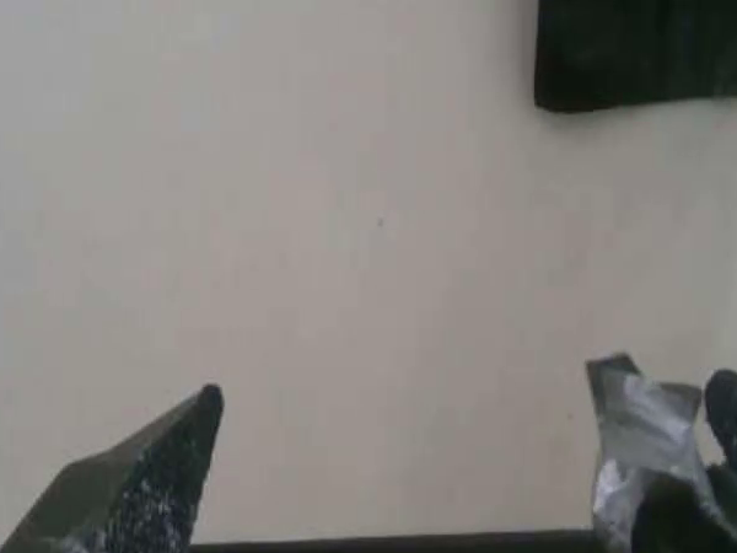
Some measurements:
**Question:** Find the distance between the spot at pixel (530, 220) and the camera. (Unit: meters) Just the number.
**Answer:** 0.536

**Question:** How far is the spot at pixel (697, 290) from me, looking through this camera? (Unit: meters) Just the number.
**Answer:** 0.558

**Question:** In this picture, how far from the camera is the spot at pixel (414, 234)? (Unit: meters) Just the number.
**Answer:** 0.543

**Question:** What depth does the camera see the spot at pixel (15, 364) at? (Unit: meters) Just the number.
**Answer:** 0.594

